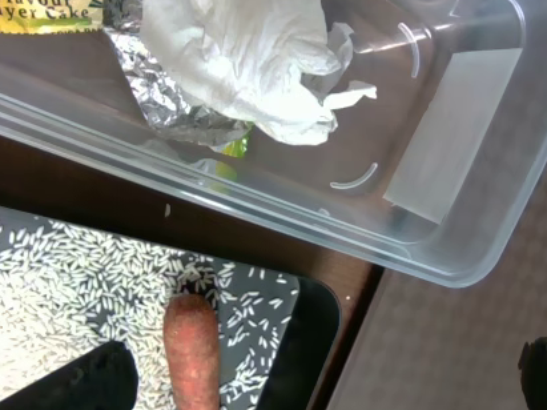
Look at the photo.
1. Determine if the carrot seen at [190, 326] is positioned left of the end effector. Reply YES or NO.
YES
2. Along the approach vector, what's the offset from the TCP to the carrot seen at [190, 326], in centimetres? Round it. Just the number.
9
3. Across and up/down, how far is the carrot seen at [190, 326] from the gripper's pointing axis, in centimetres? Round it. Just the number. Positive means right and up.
[-6, -7]
